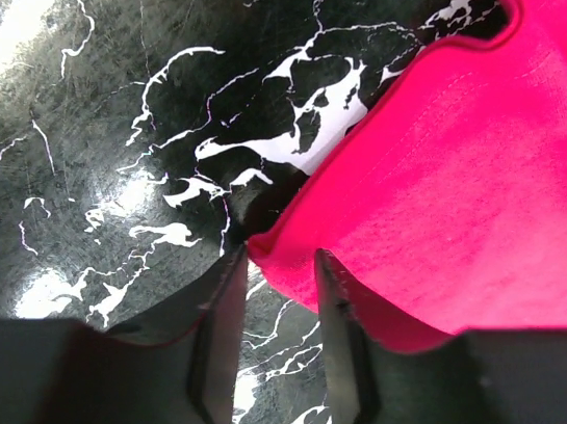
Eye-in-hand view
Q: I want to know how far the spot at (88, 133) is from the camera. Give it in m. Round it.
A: 0.12 metres.
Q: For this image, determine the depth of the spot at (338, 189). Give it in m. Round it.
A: 0.14 metres.
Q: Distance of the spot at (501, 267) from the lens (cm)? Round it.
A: 19 centimetres.
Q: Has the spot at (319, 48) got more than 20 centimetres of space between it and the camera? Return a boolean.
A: False
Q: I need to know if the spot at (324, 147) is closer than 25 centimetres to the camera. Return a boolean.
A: True
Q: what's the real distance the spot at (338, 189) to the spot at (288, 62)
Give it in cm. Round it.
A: 5 centimetres.
